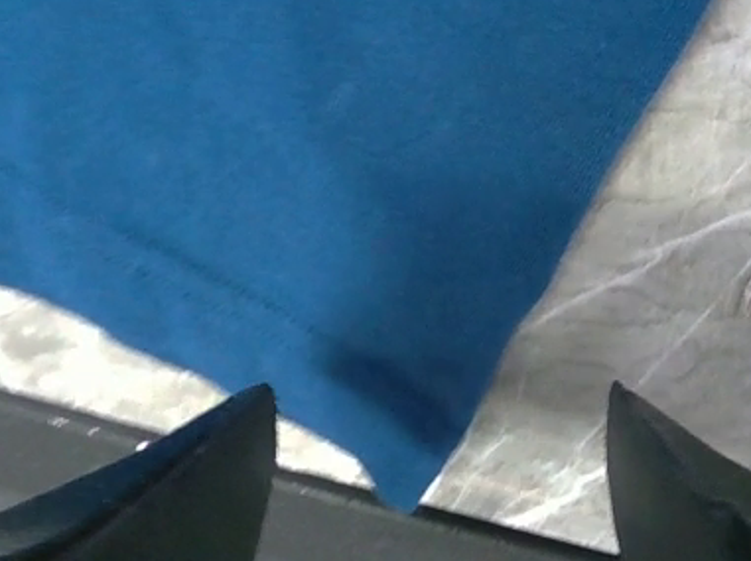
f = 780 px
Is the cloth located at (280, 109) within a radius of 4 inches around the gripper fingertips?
Yes.

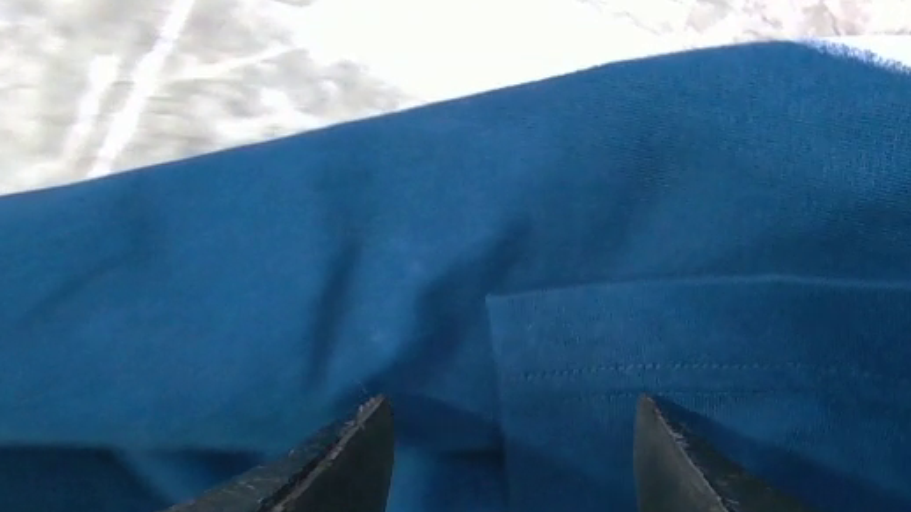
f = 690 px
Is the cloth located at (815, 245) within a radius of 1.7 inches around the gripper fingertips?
No.

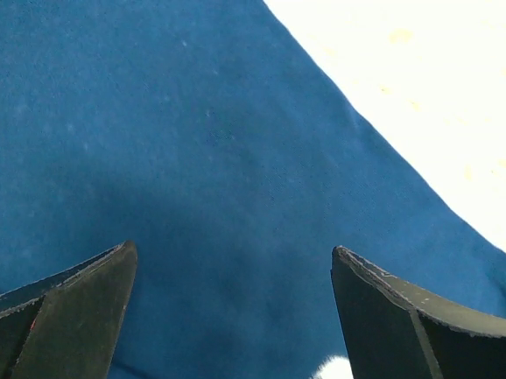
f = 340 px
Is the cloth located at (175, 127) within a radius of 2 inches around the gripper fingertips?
No.

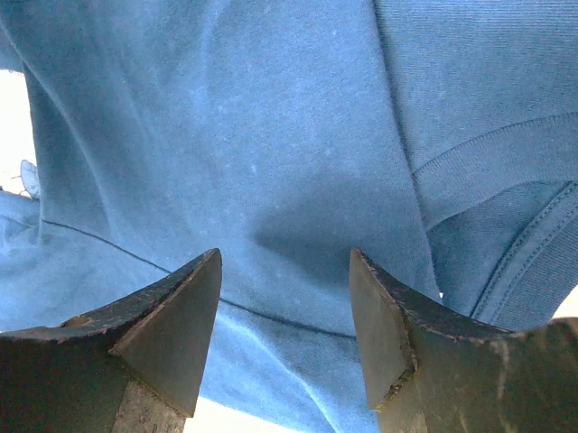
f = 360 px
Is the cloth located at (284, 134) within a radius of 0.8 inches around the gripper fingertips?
No.

